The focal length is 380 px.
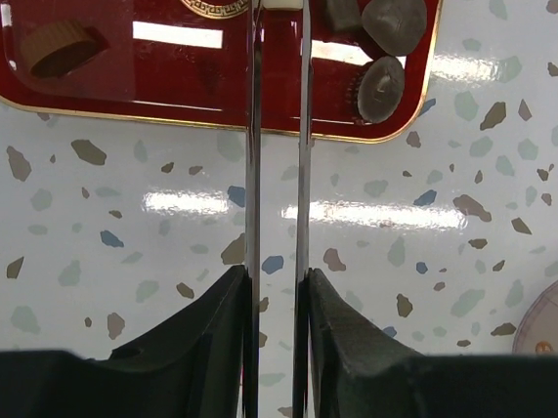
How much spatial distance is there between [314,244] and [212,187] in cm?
7.5

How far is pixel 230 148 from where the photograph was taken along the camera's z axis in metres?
0.232

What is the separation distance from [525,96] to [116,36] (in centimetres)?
24.3

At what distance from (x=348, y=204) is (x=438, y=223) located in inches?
2.47

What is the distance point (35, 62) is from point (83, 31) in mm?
28

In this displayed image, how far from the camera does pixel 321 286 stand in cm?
11.7

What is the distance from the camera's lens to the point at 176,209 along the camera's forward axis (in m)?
0.242

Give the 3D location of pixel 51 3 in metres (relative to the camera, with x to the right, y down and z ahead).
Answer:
(-0.121, -0.110, 0.207)

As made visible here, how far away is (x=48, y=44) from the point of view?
7.51 inches

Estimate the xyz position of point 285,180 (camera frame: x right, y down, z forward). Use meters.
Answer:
(0.004, -0.018, 0.238)

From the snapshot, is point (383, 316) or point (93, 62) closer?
point (93, 62)

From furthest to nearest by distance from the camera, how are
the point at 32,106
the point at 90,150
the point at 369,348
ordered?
the point at 90,150
the point at 32,106
the point at 369,348

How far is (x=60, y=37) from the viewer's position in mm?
191

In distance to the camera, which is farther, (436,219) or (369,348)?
(436,219)

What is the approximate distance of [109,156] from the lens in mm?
232

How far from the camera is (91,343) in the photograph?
0.268m

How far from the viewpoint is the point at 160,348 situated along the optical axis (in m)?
0.074

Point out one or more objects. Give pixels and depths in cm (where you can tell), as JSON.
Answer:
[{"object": "red tray", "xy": [153, 80], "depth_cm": 21.9}, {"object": "tweezers", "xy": [253, 119]}]
